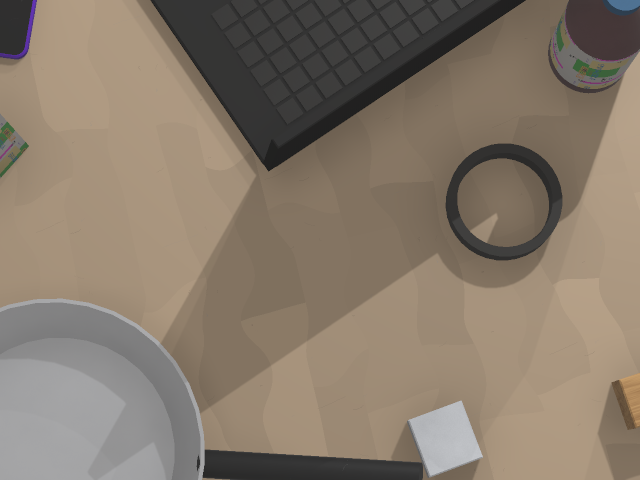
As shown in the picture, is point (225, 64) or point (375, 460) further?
point (225, 64)

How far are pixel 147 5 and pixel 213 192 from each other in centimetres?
16.6

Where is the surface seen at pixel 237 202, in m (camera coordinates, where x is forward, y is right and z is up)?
(1.387, -0.067, 0.030)

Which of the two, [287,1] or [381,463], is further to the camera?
[287,1]

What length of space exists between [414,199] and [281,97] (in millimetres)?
136

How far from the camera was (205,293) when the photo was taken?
137.7 centimetres

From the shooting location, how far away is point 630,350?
1.367 m

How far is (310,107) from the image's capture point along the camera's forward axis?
1384mm

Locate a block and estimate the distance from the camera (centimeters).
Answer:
(444,439), 133.1 centimeters

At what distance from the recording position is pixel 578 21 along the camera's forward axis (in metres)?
1.269

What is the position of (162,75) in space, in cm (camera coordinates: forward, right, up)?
(140.3, -12.9, 13.5)

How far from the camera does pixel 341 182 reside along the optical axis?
138.9 cm

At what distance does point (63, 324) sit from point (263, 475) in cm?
20.2

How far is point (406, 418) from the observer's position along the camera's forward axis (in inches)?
53.57

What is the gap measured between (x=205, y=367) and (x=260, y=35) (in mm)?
273

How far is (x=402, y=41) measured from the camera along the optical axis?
1392mm

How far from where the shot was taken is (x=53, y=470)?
1.353m
